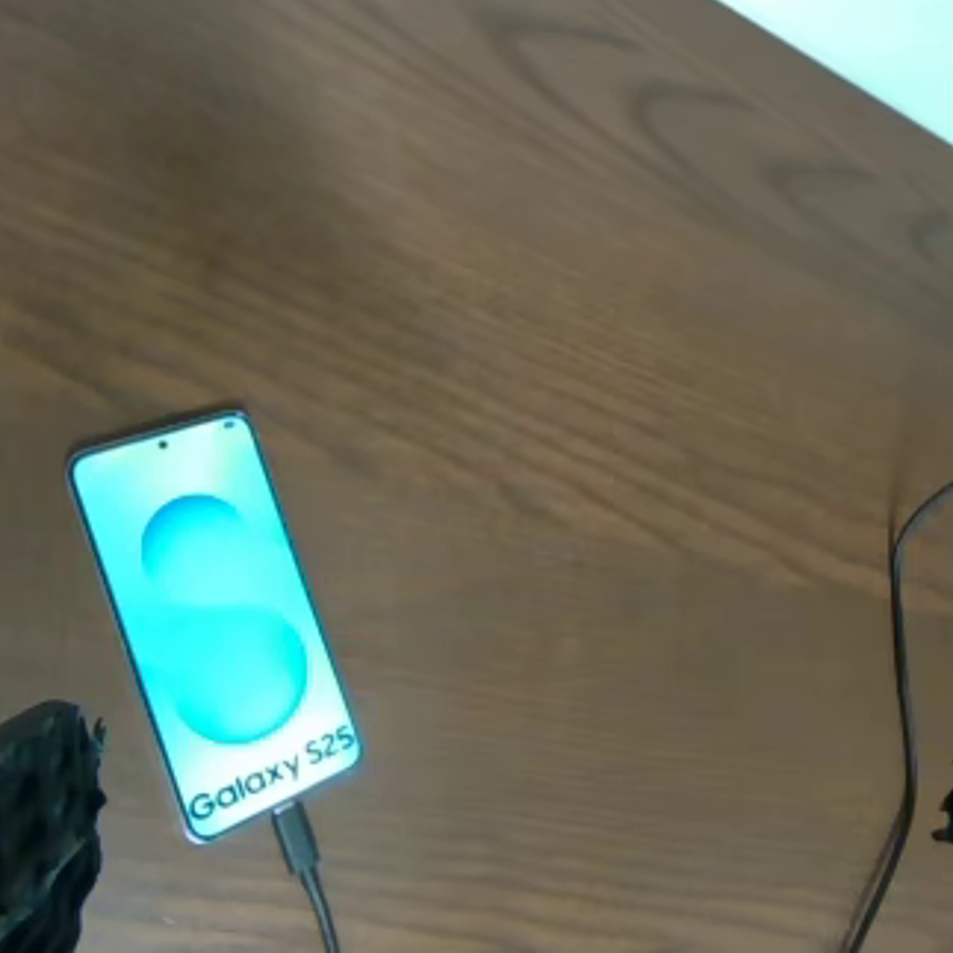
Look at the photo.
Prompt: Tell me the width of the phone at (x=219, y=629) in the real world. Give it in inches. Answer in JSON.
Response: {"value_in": 2.6}

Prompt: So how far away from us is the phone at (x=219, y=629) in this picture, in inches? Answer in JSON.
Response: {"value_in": 13.9}

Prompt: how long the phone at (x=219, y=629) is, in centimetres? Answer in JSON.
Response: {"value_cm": 14.7}

